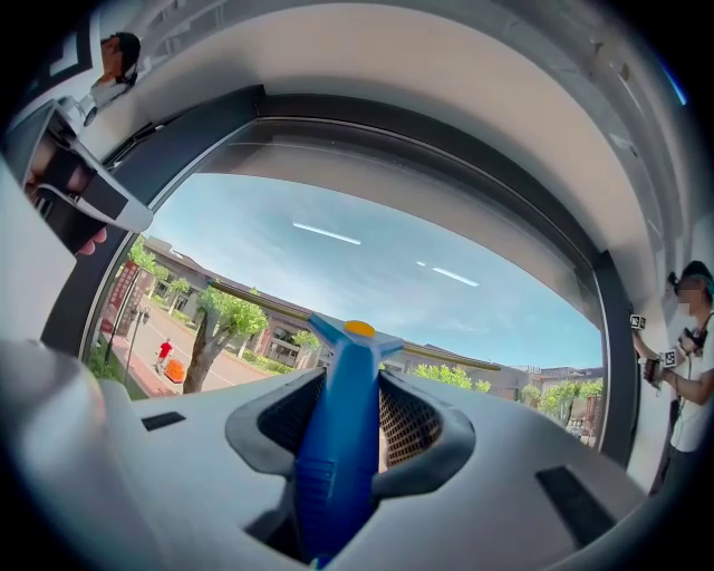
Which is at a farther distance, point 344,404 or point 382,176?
point 382,176

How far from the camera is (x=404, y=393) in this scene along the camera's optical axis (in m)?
0.07

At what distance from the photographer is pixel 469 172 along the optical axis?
400mm

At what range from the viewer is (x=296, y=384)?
77 millimetres

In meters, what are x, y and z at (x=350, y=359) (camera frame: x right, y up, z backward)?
(-0.002, -0.042, -0.097)

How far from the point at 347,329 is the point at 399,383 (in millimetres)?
52

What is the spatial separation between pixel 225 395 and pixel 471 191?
0.72 meters

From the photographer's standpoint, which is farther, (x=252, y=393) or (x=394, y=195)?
(x=394, y=195)

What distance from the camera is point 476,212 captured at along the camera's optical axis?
20.04 inches

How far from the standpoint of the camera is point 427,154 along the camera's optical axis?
40.4cm

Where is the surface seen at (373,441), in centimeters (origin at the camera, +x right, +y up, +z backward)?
(0.9, -7.2, -6.3)

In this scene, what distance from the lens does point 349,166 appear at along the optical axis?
522mm

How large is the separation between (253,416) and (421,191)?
2.220 ft

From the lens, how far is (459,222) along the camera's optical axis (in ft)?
1.70

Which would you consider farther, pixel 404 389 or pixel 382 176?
pixel 382 176

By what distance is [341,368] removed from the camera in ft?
0.30

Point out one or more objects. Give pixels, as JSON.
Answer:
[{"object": "red banner", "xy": [122, 291]}]

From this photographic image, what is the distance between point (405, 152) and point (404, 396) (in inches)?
23.96
